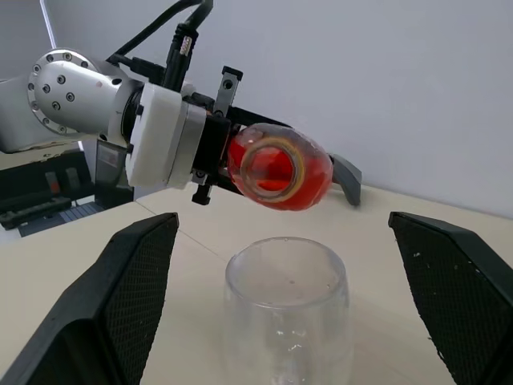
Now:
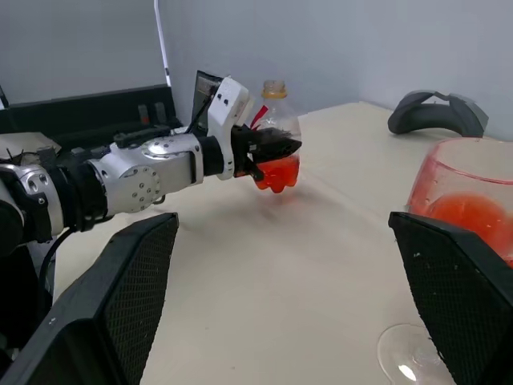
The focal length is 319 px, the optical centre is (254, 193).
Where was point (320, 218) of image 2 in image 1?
[202, 300]
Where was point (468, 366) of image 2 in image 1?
on the gripper
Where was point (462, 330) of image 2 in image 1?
on the gripper
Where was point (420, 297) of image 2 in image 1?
on the gripper
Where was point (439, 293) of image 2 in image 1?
on the gripper
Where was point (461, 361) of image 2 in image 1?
on the gripper
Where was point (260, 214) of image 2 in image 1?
hidden
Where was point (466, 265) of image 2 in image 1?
on the gripper
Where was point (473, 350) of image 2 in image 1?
on the gripper
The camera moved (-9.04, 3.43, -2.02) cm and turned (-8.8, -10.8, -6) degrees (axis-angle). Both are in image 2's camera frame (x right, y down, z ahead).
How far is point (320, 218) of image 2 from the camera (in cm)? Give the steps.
Match in image 1: (202, 300)
Lens distortion: small
With the camera's turn undone = (202, 300) rotated by (8.8, 10.8, 6) degrees = (256, 244)
Disparity in x = 256 - 320 = -64 px
Pixels from centre = 256 - 254 = 2 px
Depth = (focal length * move right - pixels from centre * move ahead) / disparity = (319 * (-9.04) - 2 * (-2.02)) / (-64) = (-2883.76 - (-4.04)) / (-64) = -2879.72 / (-64) = 45.0 cm
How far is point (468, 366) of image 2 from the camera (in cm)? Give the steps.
Match in image 1: it moves with the camera, so can't triangulate
Estimated depth ≈ 6.8 cm
